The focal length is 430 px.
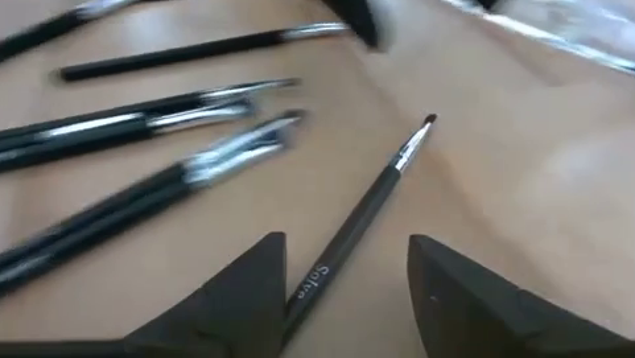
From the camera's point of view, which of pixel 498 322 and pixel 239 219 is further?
pixel 239 219

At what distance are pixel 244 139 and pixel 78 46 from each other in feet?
0.34

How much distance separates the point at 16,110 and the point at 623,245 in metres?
0.23

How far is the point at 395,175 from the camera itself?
0.15m

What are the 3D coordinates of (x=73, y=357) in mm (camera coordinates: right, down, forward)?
(-20, 15, 35)

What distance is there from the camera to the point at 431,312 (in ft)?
0.30

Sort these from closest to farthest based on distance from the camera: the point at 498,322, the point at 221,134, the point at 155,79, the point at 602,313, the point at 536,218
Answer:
1. the point at 498,322
2. the point at 602,313
3. the point at 536,218
4. the point at 221,134
5. the point at 155,79

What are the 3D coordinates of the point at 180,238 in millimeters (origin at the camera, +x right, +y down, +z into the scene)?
(-44, 19, 137)

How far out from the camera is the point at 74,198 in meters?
0.15

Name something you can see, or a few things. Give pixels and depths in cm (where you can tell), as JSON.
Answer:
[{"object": "clear container", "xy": [578, 19]}, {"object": "single brush", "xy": [328, 271], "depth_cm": 11.7}]

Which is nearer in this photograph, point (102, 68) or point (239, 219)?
point (239, 219)

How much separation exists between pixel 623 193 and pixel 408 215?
8.3 cm

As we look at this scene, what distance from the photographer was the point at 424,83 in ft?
0.64

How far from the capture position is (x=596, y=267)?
0.13 meters

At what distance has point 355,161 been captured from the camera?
0.16 meters

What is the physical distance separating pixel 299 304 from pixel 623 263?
0.10m

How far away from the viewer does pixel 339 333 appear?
0.11 metres

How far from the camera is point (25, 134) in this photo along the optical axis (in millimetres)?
159
